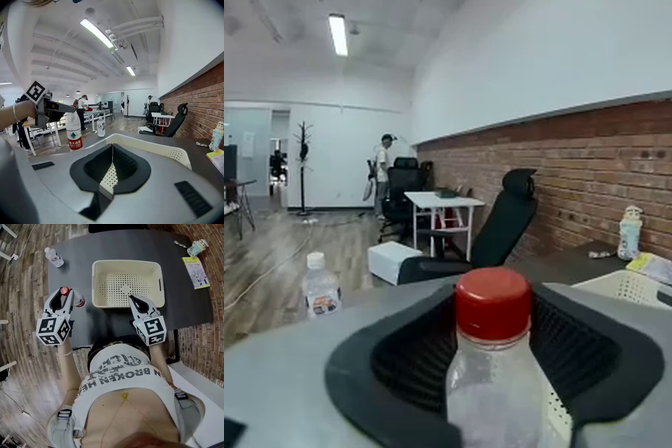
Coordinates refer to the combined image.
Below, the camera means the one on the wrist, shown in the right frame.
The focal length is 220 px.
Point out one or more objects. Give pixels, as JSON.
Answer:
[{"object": "clear bottle", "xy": [492, 390]}]

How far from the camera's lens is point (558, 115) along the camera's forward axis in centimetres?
107.0

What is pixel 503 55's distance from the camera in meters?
1.341

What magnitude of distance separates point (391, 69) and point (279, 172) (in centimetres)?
318.6

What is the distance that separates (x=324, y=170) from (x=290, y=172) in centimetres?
67.1

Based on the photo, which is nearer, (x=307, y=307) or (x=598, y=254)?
(x=307, y=307)

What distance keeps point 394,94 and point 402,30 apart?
63.53 inches

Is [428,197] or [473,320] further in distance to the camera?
[428,197]

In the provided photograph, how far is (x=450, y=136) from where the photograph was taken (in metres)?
2.489

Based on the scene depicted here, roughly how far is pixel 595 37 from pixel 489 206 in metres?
1.524

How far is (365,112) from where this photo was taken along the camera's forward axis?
4191mm

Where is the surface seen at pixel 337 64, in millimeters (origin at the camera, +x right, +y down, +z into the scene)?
(-2374, -3060, 3715)

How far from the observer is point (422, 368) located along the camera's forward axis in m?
0.080

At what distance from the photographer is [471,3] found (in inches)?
66.71

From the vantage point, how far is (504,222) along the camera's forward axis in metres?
1.299

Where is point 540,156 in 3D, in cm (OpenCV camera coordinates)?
(59.2, -42.3, 132.3)

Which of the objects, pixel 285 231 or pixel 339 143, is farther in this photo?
pixel 339 143

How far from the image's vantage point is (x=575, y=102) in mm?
858
